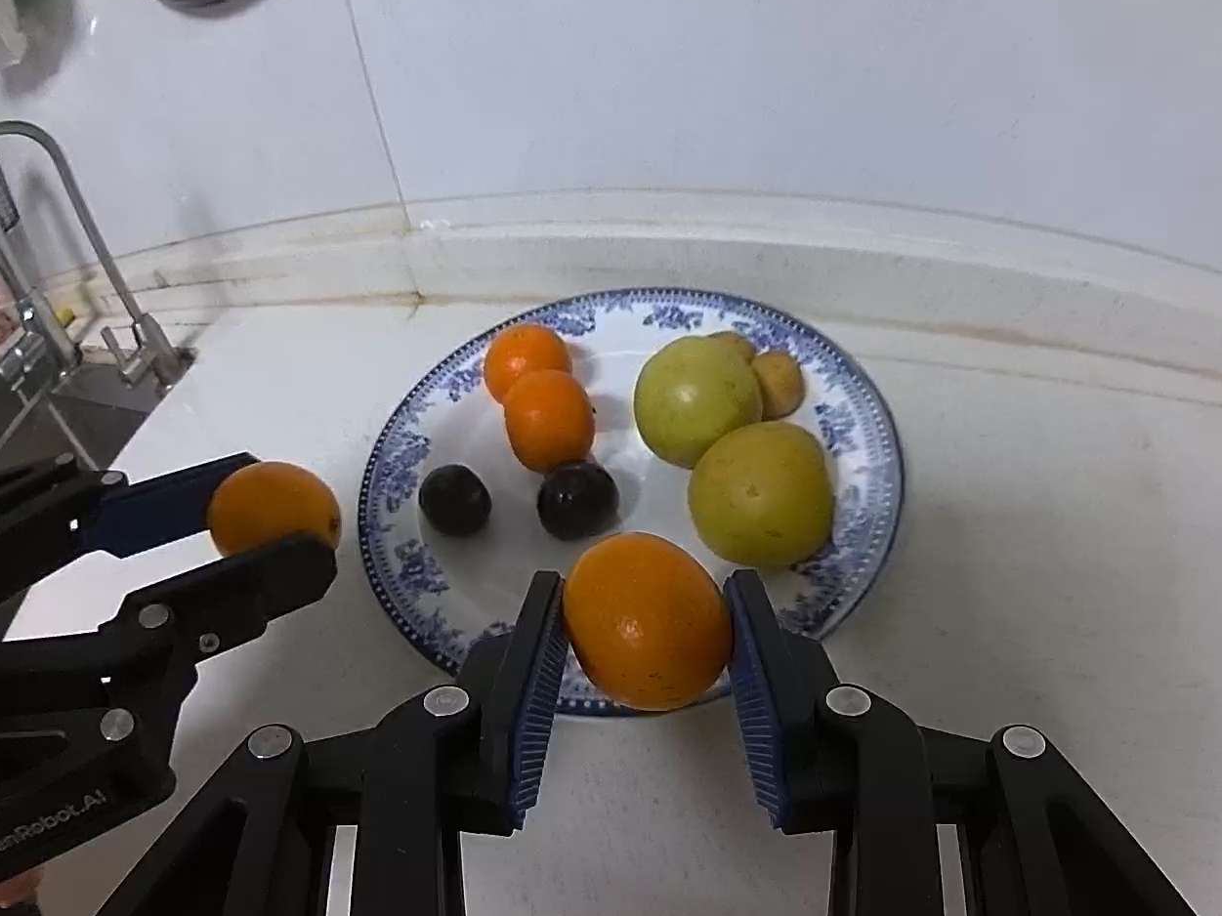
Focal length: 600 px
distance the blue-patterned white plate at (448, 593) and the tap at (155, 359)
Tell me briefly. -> Best guess: 35.1 centimetres.
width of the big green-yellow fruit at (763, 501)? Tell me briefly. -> Just about 4.5 centimetres.
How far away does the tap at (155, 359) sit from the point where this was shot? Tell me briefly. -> Approximately 34.3 centimetres.
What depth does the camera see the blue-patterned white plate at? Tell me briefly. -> About 19.9 centimetres from the camera.
